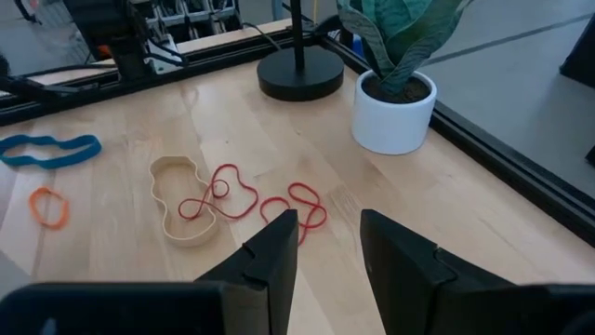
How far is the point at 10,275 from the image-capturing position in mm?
239

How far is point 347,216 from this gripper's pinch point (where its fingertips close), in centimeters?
22.0

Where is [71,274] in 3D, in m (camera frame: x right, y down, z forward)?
(-0.224, 0.103, 0.292)

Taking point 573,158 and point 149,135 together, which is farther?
point 573,158

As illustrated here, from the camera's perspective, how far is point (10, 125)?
0.491m

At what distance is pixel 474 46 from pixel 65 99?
2816 millimetres

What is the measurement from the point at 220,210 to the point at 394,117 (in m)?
0.225

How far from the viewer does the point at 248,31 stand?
0.675 m

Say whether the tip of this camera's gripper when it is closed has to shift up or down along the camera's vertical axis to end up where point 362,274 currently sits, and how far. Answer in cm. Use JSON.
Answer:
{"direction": "down", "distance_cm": 7.8}

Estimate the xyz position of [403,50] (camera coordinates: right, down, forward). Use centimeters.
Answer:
(10.8, -12.3, 31.1)

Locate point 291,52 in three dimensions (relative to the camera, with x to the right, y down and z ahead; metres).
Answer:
(-0.014, -0.216, 0.556)

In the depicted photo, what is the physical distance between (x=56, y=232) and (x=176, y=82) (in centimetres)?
32.9

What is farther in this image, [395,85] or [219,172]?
[219,172]

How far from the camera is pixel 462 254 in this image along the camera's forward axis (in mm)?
284

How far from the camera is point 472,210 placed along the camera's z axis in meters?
0.318

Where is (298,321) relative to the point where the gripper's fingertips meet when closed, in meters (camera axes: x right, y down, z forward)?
(-0.011, 0.108, 0.141)

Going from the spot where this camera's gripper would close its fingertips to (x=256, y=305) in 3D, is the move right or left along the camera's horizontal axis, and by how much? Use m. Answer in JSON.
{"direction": "left", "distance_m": 0.017}

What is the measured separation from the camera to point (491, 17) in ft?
9.322

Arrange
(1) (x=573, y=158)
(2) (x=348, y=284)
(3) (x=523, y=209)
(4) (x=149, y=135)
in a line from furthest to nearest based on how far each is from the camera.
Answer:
(1) (x=573, y=158) → (4) (x=149, y=135) → (3) (x=523, y=209) → (2) (x=348, y=284)

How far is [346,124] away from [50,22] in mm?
2695

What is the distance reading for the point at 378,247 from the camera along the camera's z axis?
87mm

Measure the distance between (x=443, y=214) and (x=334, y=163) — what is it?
138 mm

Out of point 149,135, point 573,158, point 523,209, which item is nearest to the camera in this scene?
point 523,209

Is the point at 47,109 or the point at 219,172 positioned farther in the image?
the point at 47,109

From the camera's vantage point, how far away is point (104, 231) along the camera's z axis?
1.077ft

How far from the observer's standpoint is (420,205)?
0.327m

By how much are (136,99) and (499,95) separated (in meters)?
2.142
